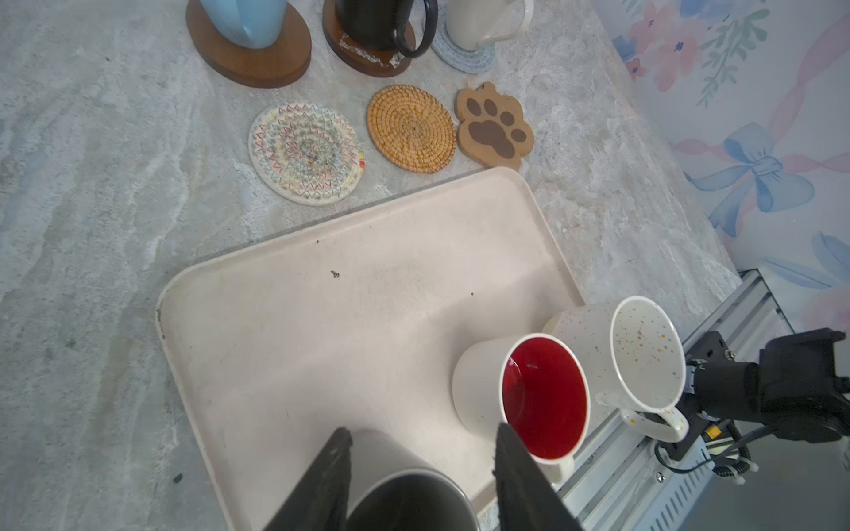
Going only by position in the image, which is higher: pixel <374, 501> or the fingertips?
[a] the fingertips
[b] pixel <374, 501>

[a] the fingertips

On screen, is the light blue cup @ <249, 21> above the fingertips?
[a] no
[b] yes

[b] yes

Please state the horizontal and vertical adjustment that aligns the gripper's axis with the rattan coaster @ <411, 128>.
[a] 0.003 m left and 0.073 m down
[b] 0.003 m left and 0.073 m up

[b] 0.003 m left and 0.073 m up

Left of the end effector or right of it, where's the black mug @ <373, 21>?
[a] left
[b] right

[a] left

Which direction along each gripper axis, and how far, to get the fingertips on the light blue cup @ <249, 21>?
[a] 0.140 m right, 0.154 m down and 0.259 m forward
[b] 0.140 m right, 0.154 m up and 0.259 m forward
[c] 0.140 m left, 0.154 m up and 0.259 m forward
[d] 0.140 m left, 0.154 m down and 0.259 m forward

[c] 0.140 m left, 0.154 m up and 0.259 m forward

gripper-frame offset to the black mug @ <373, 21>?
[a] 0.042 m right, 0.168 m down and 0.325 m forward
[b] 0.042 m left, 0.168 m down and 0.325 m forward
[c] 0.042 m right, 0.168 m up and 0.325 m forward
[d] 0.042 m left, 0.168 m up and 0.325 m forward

[d] 0.042 m left, 0.168 m up and 0.325 m forward

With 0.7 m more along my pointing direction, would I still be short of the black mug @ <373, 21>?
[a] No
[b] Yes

[a] No

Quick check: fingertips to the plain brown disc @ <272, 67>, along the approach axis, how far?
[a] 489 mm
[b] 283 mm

[b] 283 mm

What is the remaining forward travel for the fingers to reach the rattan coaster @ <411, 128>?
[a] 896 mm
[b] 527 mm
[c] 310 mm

[c] 310 mm

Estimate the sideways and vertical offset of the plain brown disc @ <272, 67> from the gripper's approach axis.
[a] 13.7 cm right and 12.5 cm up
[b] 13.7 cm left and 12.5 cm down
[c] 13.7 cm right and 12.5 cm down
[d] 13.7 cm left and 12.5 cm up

[d] 13.7 cm left and 12.5 cm up

